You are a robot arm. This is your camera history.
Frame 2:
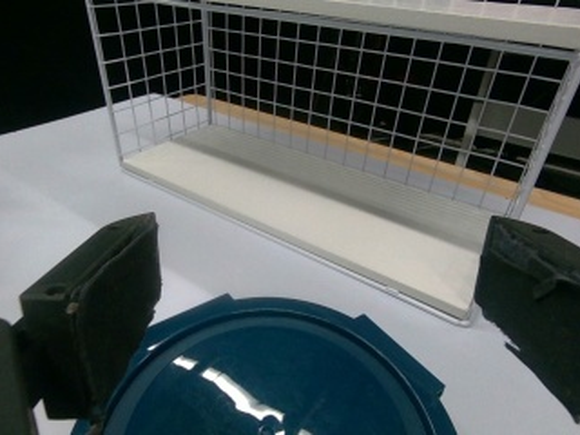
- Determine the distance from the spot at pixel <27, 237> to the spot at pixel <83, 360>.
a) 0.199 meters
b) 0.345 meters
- b)
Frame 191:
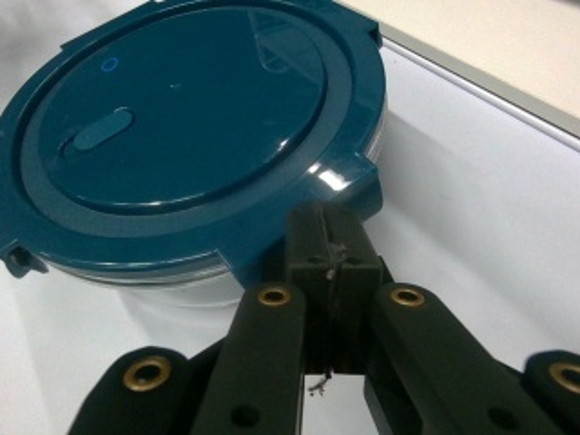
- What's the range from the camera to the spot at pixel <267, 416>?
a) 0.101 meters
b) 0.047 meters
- b)
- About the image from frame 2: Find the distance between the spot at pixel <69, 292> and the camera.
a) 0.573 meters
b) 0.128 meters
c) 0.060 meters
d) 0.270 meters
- c)
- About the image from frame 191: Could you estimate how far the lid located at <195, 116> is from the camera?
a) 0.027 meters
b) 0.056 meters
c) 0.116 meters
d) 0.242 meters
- c)
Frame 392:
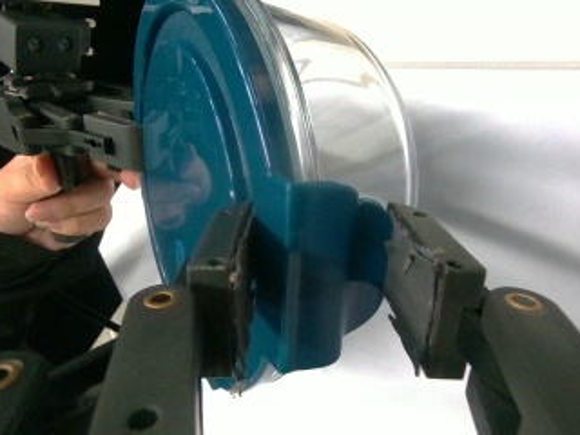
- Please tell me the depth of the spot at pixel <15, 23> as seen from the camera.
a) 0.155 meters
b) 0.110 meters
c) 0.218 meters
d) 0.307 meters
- c)
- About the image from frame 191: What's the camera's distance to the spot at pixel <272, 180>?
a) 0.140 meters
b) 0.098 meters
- b)
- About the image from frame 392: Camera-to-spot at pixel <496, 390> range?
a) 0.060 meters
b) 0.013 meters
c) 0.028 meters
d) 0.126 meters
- a)
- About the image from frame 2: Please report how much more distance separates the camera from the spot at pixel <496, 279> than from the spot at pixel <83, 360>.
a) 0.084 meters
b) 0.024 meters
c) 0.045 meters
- b)
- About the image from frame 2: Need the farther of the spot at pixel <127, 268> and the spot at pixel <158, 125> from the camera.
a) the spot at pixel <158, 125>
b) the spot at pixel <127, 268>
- a)
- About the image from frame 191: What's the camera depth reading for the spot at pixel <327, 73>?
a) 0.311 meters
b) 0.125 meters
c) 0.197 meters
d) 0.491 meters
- b)
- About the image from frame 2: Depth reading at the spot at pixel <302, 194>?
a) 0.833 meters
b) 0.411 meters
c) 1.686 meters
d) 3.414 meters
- b)
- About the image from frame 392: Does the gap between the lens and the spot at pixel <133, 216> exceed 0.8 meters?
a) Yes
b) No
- b)
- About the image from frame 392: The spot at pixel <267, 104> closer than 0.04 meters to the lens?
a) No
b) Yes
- a)
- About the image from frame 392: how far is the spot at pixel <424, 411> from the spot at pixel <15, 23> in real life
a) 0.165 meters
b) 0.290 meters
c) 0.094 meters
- b)
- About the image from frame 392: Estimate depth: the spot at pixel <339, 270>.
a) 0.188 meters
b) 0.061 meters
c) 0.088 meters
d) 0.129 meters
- c)
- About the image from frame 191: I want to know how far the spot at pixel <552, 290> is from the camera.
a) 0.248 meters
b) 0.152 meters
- b)
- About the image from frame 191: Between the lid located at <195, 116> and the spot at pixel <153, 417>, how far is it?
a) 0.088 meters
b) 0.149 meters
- a)
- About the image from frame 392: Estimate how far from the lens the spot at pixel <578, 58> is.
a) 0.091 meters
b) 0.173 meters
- b)
